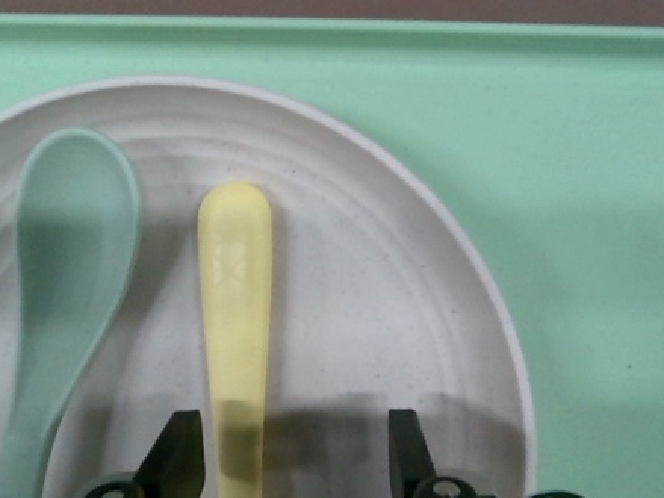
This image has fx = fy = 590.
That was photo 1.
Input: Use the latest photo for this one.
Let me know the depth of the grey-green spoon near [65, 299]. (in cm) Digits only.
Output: 17
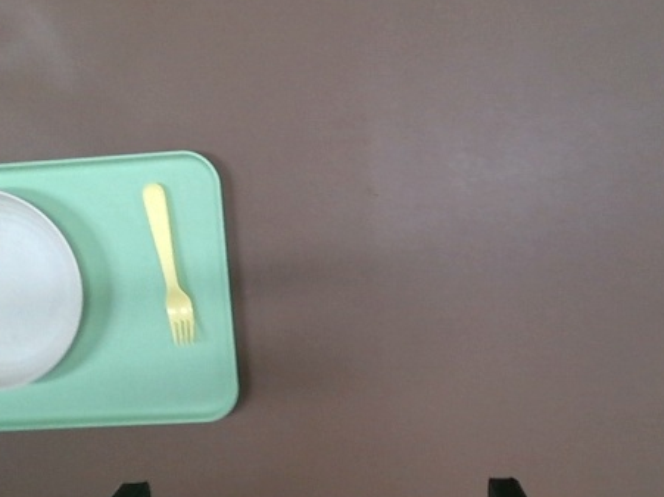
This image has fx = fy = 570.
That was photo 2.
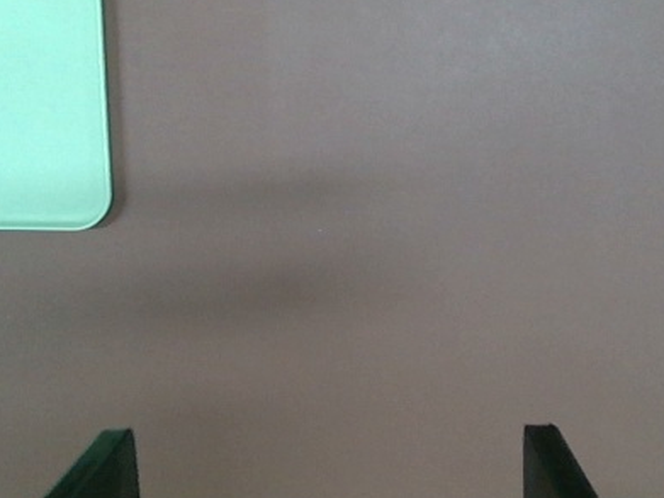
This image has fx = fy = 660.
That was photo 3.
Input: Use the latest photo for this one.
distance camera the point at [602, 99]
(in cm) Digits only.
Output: 56
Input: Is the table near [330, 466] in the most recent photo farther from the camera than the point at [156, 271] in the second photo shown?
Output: yes
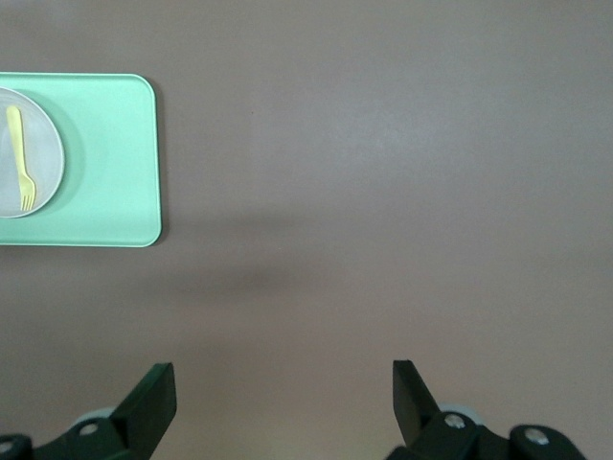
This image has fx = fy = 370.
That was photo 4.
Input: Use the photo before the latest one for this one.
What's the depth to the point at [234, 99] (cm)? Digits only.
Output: 59
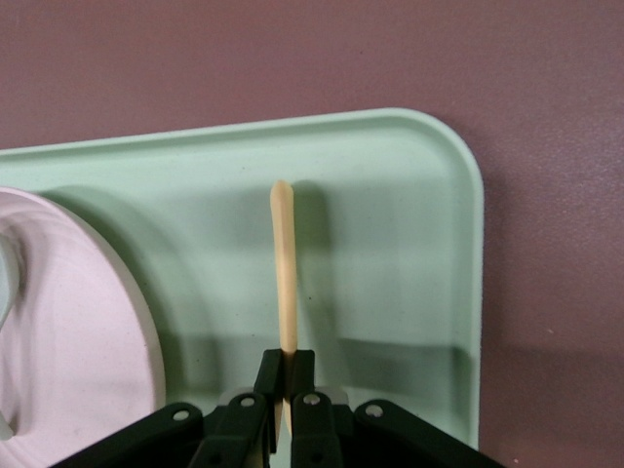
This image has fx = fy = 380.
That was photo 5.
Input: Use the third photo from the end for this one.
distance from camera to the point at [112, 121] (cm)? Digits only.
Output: 60
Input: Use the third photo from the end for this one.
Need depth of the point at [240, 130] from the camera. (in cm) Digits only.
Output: 60
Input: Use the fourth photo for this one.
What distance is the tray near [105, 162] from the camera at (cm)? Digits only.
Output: 58
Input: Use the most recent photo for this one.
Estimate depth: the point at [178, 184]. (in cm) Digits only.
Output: 19
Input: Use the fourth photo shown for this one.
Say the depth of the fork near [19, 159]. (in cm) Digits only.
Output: 58
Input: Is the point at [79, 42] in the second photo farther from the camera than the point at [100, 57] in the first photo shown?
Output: yes
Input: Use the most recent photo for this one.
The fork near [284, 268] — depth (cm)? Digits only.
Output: 16
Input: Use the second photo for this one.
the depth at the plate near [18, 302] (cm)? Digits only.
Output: 58
